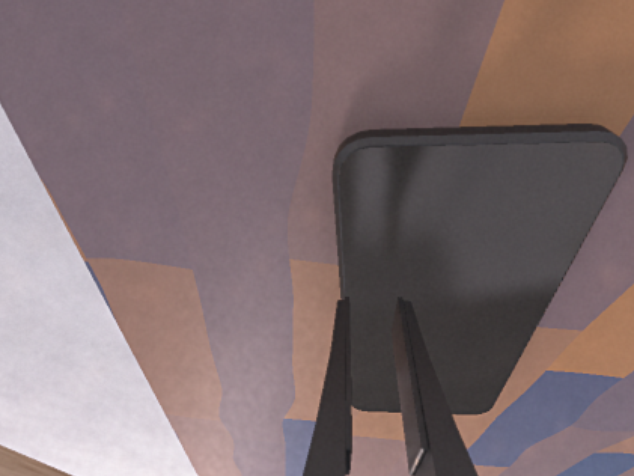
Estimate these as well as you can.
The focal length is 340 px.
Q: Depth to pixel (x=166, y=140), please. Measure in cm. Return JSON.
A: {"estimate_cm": 10.0}
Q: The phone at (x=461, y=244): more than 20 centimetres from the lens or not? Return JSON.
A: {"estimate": false}
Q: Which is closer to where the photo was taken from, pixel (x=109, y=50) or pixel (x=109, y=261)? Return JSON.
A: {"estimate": "pixel (x=109, y=50)"}
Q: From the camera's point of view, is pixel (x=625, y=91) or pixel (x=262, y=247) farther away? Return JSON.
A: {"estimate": "pixel (x=262, y=247)"}
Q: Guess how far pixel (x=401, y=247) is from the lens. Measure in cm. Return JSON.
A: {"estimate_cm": 10.5}
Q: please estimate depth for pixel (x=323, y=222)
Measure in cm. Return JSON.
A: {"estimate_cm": 11.2}
